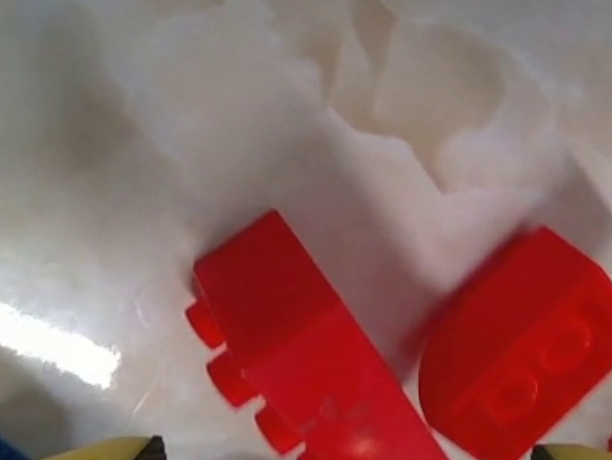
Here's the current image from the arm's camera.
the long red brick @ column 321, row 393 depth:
114 mm
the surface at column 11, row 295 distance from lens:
121 mm
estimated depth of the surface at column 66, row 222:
118 mm
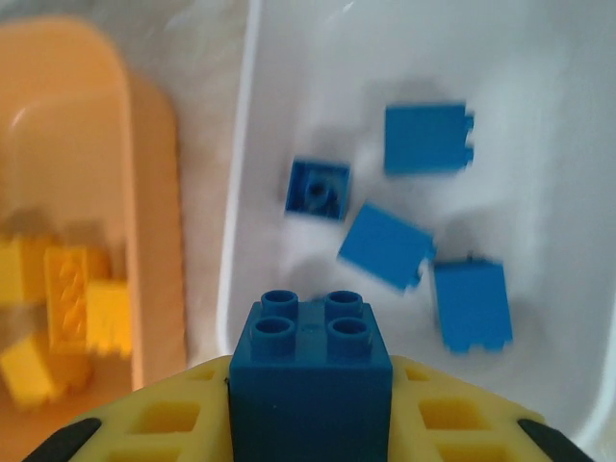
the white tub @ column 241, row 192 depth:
174 mm
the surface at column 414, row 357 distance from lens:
218 mm
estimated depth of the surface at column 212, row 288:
248 mm
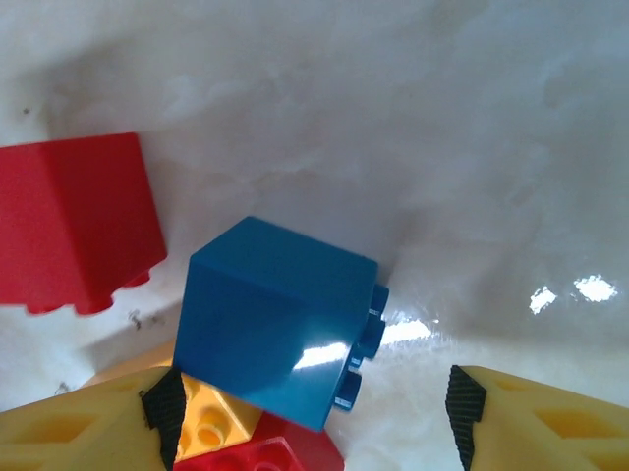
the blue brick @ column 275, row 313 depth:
82 mm
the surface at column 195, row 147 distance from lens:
106 mm
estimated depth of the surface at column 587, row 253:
91 mm
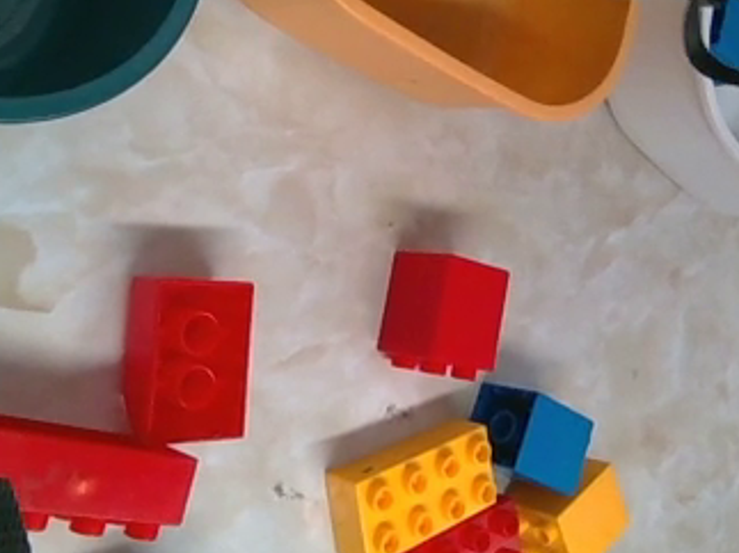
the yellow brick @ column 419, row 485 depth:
330 mm
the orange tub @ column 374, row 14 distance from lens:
252 mm
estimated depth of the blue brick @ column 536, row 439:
352 mm
